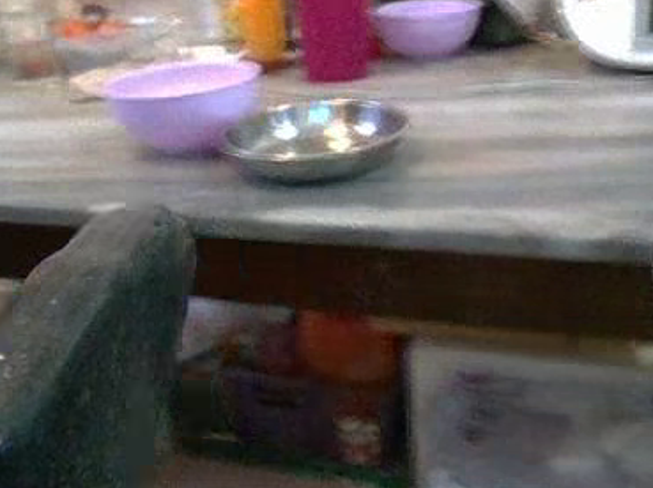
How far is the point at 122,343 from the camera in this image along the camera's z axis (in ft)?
0.252

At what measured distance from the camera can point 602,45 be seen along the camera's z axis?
69.4 cm

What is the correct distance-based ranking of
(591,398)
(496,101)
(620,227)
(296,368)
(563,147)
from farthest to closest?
1. (296,368)
2. (591,398)
3. (496,101)
4. (563,147)
5. (620,227)

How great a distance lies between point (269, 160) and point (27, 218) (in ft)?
0.604

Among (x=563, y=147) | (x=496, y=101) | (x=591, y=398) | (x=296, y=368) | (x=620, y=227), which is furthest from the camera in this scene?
(x=296, y=368)

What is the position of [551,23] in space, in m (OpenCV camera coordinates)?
(0.285, -0.280, 0.882)

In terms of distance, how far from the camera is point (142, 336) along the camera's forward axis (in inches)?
3.25

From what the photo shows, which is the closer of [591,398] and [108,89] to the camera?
[108,89]

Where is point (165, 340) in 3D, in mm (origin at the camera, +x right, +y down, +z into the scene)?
(-20, 12, 92)

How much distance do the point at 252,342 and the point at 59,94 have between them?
49.1 centimetres

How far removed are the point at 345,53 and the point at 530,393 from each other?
1.609 ft

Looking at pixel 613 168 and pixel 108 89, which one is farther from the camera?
pixel 108 89

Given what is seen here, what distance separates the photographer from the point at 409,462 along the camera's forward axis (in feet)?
3.632

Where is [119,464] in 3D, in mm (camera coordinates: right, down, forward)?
(-22, 23, 77)

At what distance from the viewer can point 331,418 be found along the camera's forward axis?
3.616ft

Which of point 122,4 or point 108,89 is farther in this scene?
point 122,4

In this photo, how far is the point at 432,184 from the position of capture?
49.4 centimetres

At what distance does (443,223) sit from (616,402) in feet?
1.887

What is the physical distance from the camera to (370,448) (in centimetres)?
110.9

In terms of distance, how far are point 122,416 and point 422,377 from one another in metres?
0.928

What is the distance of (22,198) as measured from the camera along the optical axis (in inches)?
20.97

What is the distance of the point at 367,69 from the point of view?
31.36 inches

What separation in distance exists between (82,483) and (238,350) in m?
1.081
